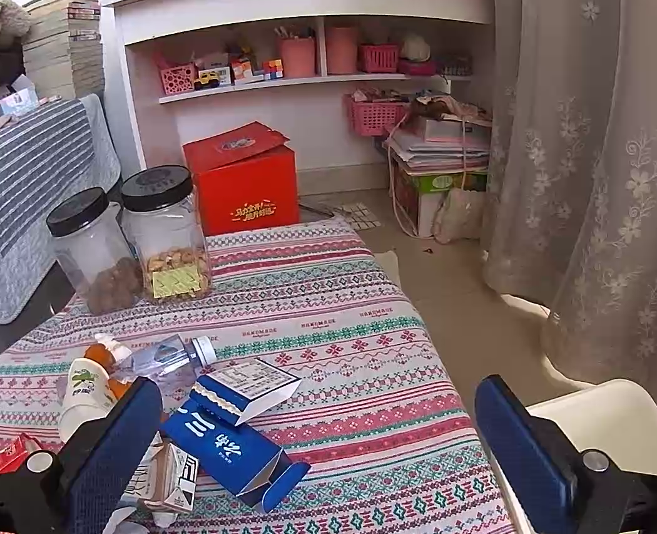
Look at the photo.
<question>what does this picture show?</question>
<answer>a gripper's two dark jaws are in front of a table with a patterned cloth, which holds a pile of empty-looking packaging, two clear jars with black lids and a red box, with shelves and a curtain behind.</answer>
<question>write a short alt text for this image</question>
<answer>a gripper over a cluttered table with a colorful patterned cloth.</answer>
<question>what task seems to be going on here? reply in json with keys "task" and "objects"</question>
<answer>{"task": "probably clearing used packaging off the table, maybe into the cream container beside it", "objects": ["blue box", "white cup", "clear plastic bottle", "cream container"]}</answer>
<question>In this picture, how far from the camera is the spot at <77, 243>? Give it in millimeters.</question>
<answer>It's about 419 mm away.</answer>
